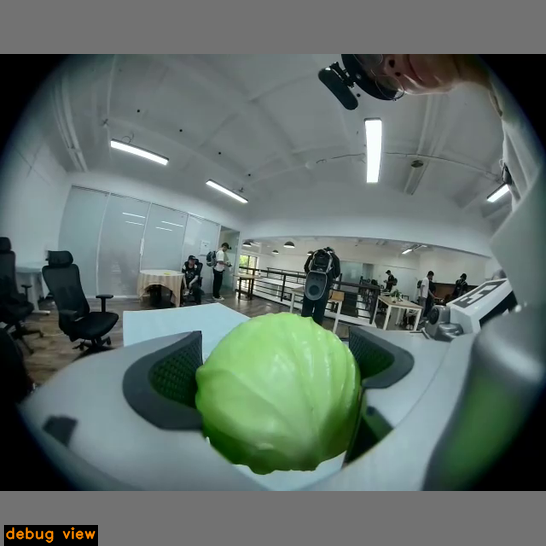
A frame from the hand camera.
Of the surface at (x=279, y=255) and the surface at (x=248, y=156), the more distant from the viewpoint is the surface at (x=279, y=255).
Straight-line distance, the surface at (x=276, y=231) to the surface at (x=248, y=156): 2.18 meters.
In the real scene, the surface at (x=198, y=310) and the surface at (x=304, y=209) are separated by 3.54 meters, point to point.
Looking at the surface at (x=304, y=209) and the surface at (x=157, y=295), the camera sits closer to the surface at (x=157, y=295).
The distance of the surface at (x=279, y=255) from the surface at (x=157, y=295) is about 4.36 meters.
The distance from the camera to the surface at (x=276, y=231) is 3.90 meters.
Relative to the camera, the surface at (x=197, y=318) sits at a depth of 0.76 meters.
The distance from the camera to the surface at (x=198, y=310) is 0.88 meters.
